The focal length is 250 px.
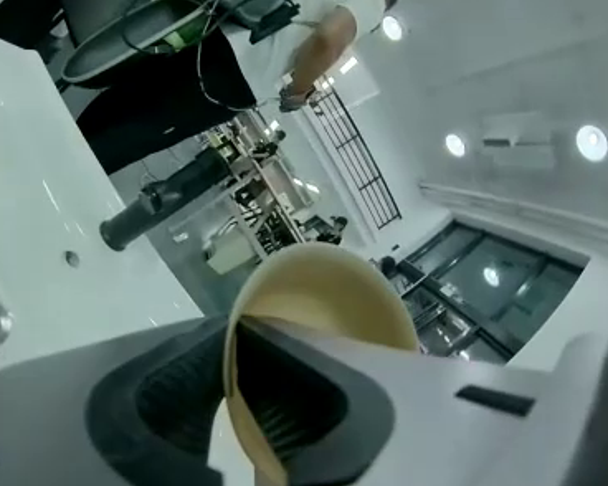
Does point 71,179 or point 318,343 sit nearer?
point 318,343

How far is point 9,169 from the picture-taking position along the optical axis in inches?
4.77

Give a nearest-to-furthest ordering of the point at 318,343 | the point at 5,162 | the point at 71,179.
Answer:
1. the point at 318,343
2. the point at 5,162
3. the point at 71,179

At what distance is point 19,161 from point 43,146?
0.048 m

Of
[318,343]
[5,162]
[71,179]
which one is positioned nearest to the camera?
[318,343]

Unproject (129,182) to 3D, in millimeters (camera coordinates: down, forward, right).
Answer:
(-341, 1214, -1035)

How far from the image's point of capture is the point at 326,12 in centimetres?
56.6

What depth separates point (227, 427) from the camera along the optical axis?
0.959ft

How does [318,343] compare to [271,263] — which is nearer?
[318,343]

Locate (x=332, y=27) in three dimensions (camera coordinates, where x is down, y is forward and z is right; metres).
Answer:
(-0.600, 0.568, 0.123)

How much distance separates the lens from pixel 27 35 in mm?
336

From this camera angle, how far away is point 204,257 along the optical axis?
71.24 inches

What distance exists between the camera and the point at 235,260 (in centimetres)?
189.7

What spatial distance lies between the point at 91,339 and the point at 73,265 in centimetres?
7.7

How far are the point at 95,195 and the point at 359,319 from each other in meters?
0.316

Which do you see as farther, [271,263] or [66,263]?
[66,263]

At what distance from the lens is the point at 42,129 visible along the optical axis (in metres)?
0.168

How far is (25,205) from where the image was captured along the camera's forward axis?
13.7 cm

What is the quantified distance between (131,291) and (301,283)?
0.221 meters

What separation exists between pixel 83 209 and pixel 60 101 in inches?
7.50

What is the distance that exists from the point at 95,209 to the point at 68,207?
0.039 metres

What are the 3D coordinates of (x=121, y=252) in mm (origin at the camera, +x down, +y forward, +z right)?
(19, 251, -218)

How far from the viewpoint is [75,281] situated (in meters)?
0.175
